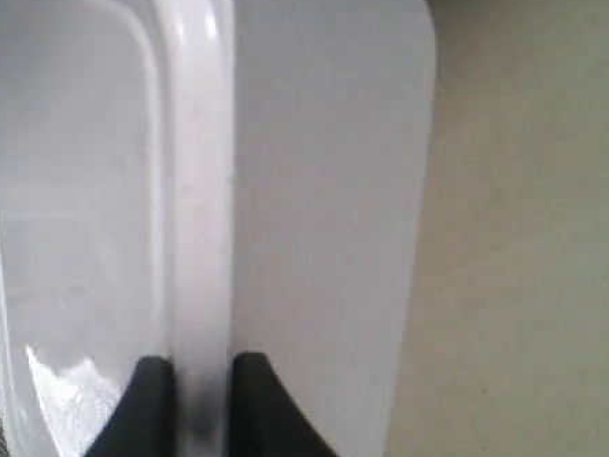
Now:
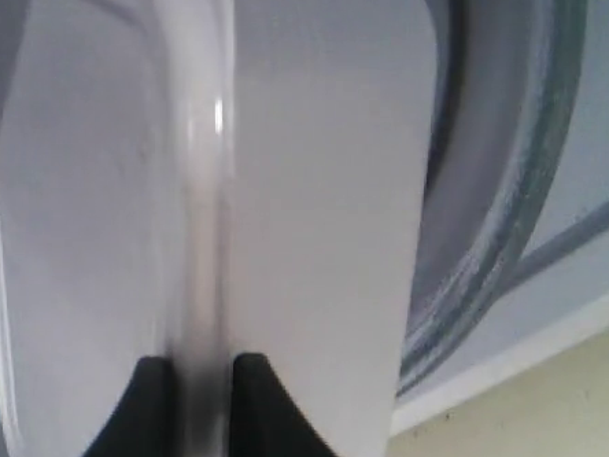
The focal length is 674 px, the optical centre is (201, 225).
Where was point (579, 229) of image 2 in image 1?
out of view
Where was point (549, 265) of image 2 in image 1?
out of view
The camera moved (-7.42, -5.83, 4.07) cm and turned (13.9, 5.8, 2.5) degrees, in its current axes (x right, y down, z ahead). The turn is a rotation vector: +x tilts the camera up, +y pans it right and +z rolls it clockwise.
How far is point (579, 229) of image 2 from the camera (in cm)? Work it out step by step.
In image 1: out of view, so can't triangulate
Estimated depth ≈ 15.2 cm
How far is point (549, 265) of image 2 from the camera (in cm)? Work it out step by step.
In image 1: out of view, so can't triangulate
Estimated depth ≈ 15.9 cm
